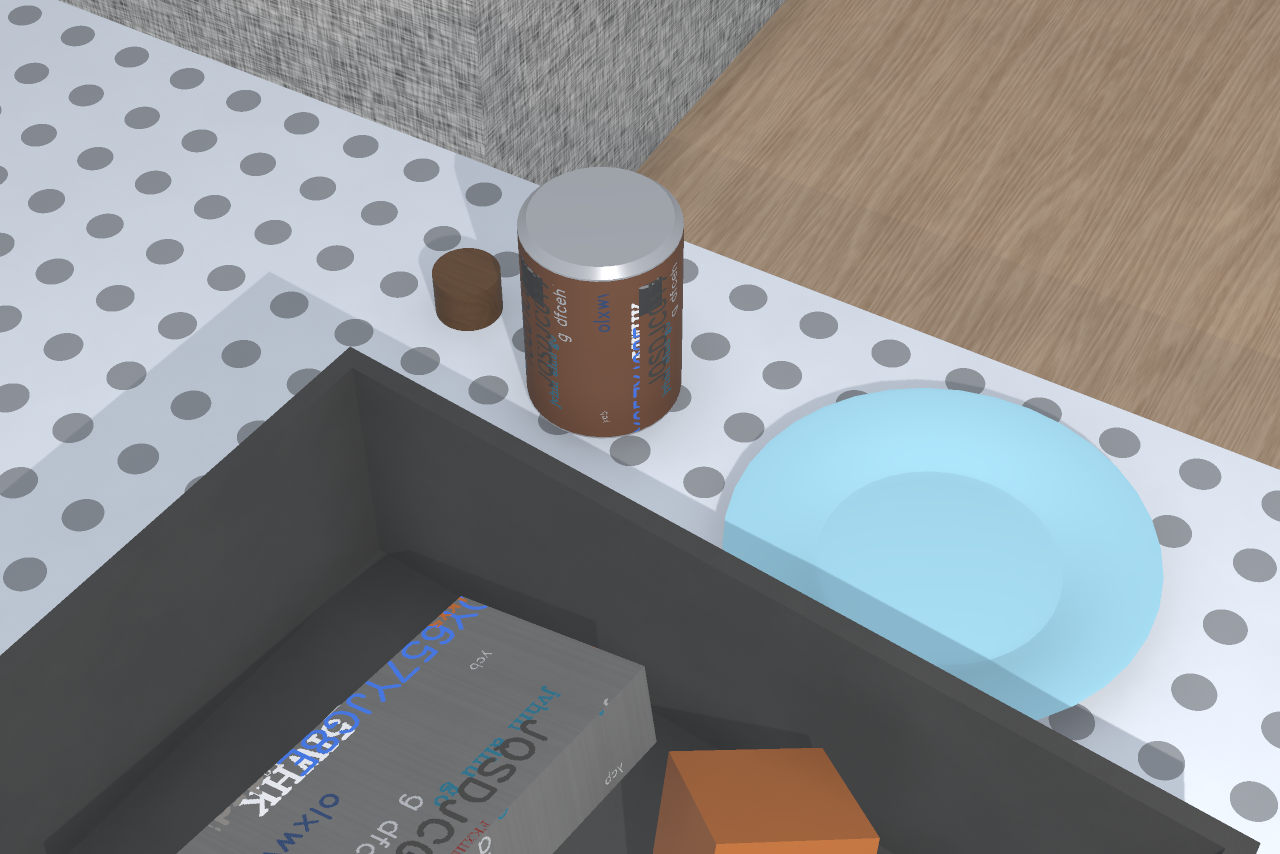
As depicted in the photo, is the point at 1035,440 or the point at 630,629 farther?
the point at 1035,440

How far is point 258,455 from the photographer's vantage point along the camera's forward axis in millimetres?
811

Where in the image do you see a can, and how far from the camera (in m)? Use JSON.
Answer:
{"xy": [602, 300], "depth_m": 0.903}

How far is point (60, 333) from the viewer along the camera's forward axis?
3.357ft

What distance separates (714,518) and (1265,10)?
149.3 cm

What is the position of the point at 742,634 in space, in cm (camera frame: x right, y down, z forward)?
(3.9, 7.9, 78.8)

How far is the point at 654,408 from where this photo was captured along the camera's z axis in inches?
38.08

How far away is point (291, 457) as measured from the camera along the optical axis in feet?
2.728

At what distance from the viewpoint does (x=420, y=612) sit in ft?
2.962

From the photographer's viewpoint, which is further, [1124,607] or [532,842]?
[1124,607]

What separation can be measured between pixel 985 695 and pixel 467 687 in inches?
7.33

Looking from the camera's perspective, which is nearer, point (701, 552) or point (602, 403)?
point (701, 552)

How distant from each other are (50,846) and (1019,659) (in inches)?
15.86

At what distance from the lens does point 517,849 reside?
714 mm

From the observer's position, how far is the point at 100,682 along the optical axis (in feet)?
2.588

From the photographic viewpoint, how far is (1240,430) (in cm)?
180.0

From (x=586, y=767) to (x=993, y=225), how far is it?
132.8 centimetres

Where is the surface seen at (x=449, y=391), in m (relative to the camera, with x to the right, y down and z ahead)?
(-0.091, -0.017, 0.996)
